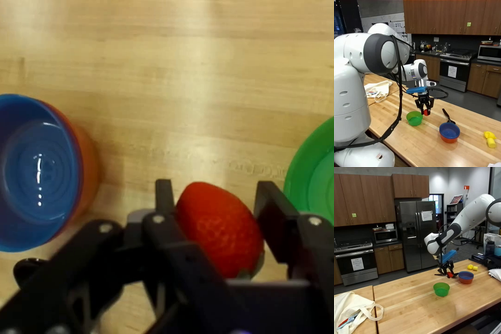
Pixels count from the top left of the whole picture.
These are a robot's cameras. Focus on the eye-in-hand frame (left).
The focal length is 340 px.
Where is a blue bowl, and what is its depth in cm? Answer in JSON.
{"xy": [44, 171], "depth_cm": 29.8}
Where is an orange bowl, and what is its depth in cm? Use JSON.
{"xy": [88, 171], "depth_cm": 26.5}
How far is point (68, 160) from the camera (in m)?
0.288
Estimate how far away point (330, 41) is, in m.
0.244
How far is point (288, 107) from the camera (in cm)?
25.3
